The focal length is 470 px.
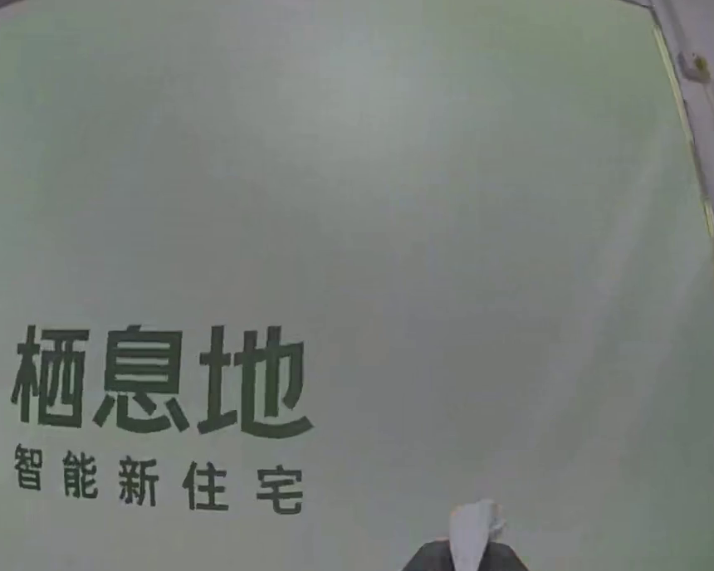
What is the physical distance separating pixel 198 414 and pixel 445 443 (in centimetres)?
21.0

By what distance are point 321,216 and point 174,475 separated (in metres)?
0.259

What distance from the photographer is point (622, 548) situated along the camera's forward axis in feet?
1.064

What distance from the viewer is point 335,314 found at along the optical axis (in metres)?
0.402

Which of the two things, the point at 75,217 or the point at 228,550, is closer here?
the point at 228,550

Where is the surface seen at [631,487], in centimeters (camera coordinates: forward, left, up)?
(34.1, -23.9, -18.0)

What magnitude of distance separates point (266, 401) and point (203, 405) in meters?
0.056

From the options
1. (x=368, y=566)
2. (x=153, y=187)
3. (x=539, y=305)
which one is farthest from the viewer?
(x=153, y=187)

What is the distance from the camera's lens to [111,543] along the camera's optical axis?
349mm

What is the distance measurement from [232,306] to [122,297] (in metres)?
0.111

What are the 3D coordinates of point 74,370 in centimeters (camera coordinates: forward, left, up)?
(39.5, 26.9, -6.8)

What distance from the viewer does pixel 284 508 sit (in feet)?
1.165

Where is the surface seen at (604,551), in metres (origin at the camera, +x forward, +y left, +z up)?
(0.325, -0.208, -0.233)

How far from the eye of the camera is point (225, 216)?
43.3cm

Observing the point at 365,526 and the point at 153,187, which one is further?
the point at 153,187

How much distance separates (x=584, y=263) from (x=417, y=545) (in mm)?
297

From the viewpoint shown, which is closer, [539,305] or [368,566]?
[368,566]

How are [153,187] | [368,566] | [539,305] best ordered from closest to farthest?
[368,566] < [539,305] < [153,187]

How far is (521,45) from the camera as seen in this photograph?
0.489 metres

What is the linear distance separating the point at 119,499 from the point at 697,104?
1.502 metres

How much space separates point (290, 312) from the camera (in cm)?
40.4

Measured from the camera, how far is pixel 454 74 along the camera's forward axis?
47.5 cm

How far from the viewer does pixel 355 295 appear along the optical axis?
406 millimetres
